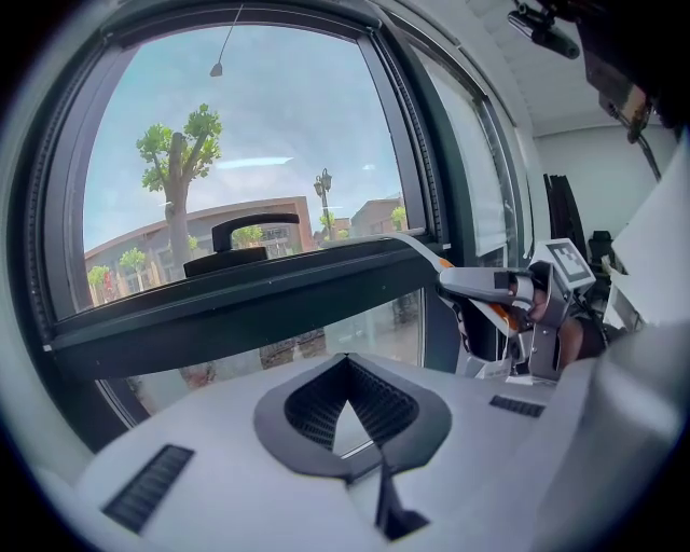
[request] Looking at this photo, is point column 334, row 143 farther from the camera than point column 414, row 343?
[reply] No.
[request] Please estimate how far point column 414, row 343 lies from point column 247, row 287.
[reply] Around 46.9 cm.
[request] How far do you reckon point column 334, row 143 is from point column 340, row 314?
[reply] Around 32.8 cm.
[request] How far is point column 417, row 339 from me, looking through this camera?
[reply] Around 45.4 cm.
